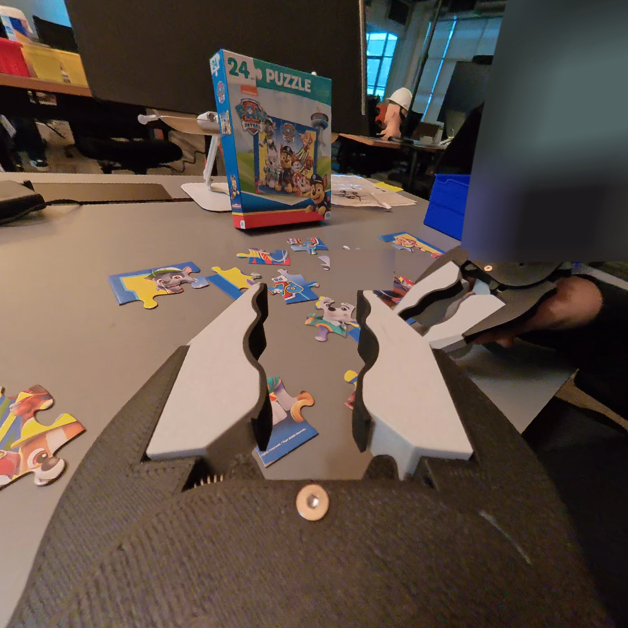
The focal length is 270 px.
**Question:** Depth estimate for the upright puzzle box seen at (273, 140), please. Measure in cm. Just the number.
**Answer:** 41

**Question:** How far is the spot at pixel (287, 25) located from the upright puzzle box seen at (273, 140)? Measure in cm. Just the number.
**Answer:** 20

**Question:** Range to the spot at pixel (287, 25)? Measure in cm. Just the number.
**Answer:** 44

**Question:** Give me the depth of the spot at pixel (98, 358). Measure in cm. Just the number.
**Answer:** 22

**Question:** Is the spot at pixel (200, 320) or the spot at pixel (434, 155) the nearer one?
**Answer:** spot at pixel (200, 320)

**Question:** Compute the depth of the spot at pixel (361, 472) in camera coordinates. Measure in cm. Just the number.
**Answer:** 18

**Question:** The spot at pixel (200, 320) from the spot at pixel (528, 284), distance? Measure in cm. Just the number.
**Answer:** 28

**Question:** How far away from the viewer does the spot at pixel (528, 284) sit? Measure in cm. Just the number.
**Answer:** 20

